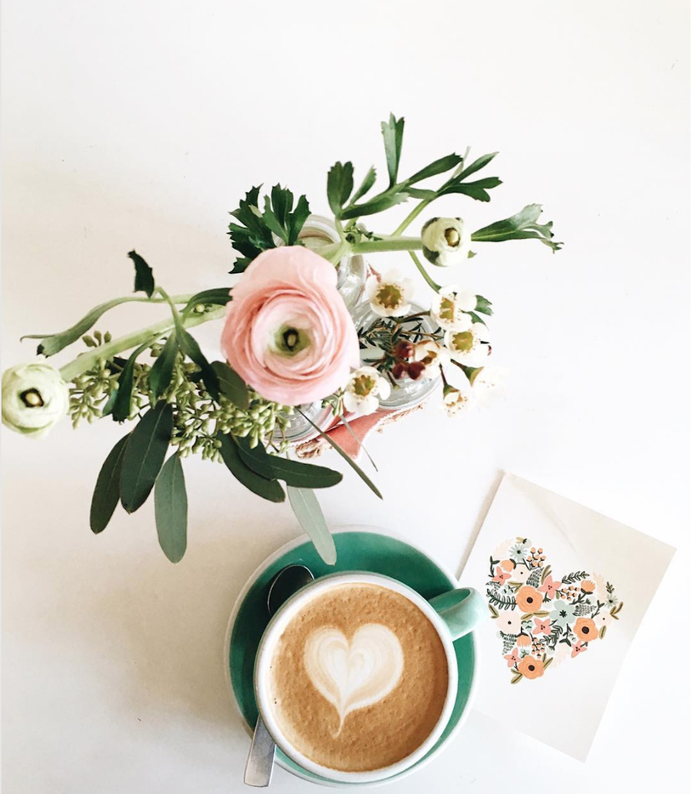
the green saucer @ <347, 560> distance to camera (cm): 60.8
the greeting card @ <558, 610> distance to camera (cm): 62.7
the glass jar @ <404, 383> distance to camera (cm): 53.2
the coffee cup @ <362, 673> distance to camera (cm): 58.5
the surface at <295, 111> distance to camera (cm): 61.1
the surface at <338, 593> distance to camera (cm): 58.3
